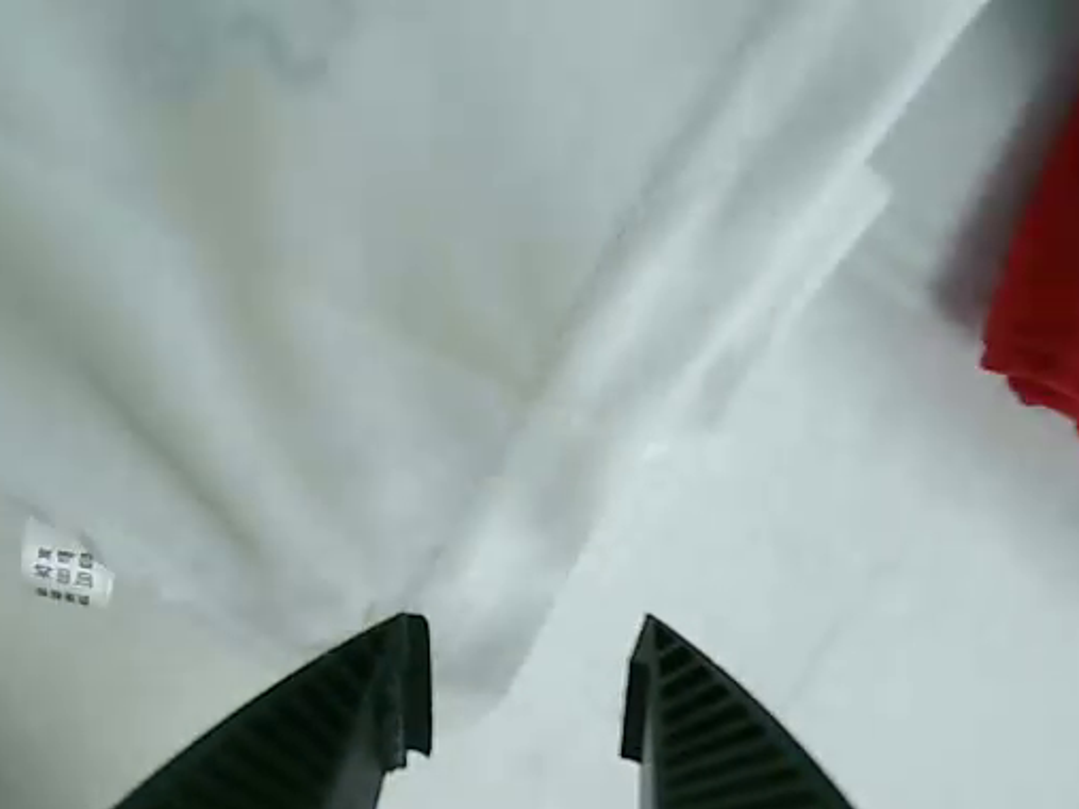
Prompt: So how long's the small label in m?
Response: 0.018 metres

Prompt: what is distance of the small label to the camera
Use m.
Response: 0.182 metres

